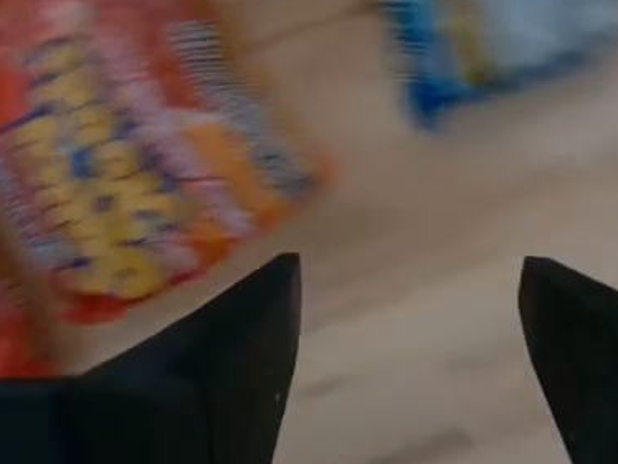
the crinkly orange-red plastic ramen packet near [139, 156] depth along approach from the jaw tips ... 6.7 centimeters
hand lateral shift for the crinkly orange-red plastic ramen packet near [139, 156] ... left 8.3 centimeters
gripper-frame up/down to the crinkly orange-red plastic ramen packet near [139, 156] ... up 0.7 centimeters
